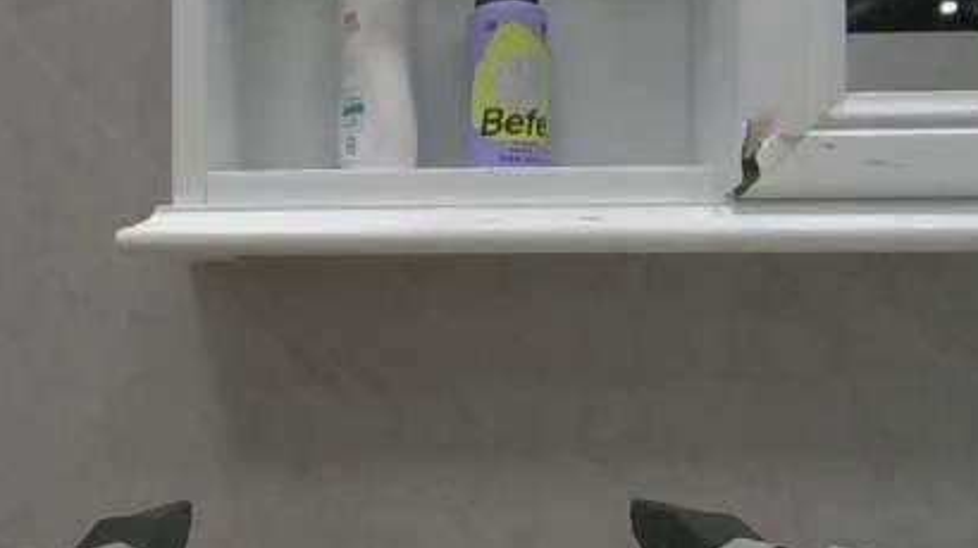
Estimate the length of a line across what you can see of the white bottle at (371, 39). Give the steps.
Physical span ≈ 3.5 cm
Opposite edges: (342, 39), (406, 39)
Span in pixels = 406 - 342 = 64 px
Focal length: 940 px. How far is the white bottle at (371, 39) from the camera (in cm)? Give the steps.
Distance = focal length * physical span / span in pixels = 940 * 3.5 / 64 = 51.4 cm
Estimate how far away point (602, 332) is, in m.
0.555
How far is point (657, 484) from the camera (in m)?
0.554
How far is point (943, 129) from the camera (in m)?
0.427
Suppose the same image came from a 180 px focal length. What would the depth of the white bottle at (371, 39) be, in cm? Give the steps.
Distance = focal length * physical span / span in pixels = 180 * 3.5 / 64 = 9.8 cm
